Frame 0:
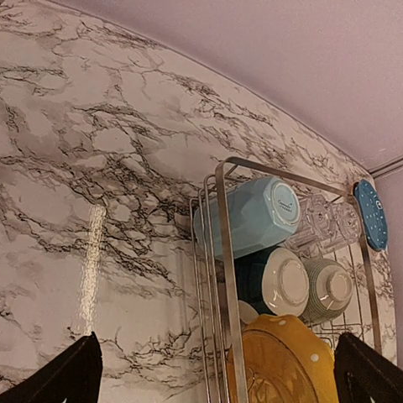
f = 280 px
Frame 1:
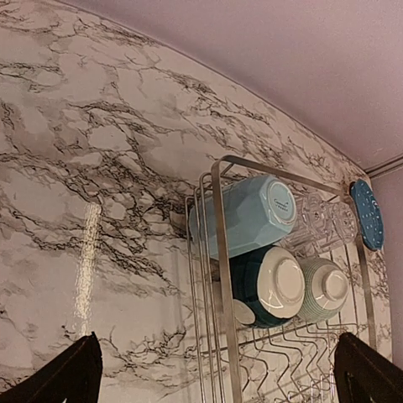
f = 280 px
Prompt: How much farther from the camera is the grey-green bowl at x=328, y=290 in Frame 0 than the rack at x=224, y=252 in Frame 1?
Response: 4.6 inches

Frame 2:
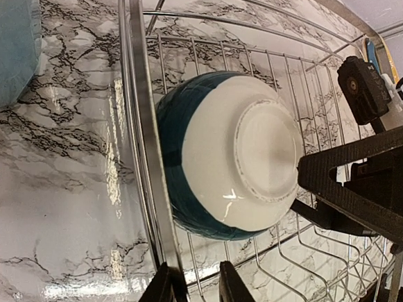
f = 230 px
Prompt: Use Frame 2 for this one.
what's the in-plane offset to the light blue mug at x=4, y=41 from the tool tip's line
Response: Left 3.1 inches / up 3.9 inches

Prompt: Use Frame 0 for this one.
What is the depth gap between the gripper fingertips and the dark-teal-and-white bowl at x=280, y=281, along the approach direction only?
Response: 7.4 inches

